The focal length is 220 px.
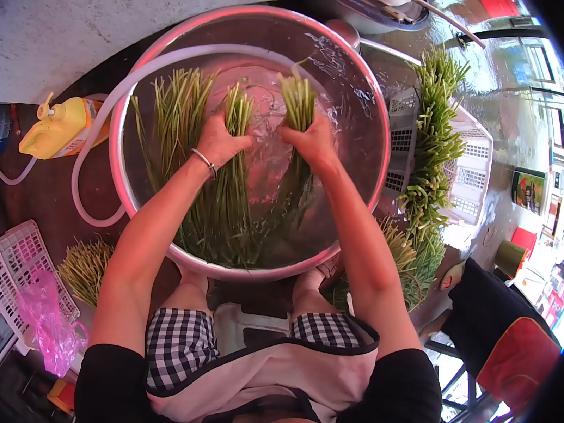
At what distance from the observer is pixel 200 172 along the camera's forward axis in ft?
0.998

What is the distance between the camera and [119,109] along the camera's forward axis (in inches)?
11.54

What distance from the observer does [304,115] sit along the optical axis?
0.337 meters

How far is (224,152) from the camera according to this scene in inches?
12.58

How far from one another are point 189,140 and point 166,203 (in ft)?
0.468

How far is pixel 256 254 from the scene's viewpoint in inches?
17.50

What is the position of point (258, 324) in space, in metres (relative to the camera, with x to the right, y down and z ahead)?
(-0.064, 0.344, 0.599)

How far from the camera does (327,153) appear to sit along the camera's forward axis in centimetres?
32.6

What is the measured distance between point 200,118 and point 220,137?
7.6cm

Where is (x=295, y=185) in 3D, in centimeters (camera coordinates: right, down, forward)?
(2.6, -4.9, 40.7)

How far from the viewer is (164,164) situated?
0.351 meters

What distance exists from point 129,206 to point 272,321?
1.728 ft

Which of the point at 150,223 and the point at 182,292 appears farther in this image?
the point at 182,292

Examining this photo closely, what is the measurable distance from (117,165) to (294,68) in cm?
37.3

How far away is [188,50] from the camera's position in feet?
0.948

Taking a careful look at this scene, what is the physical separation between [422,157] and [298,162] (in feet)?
0.913

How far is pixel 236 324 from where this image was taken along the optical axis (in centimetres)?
58.0

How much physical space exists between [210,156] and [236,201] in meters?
0.118

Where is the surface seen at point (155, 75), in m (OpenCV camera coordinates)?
(-0.234, -0.261, 0.303)
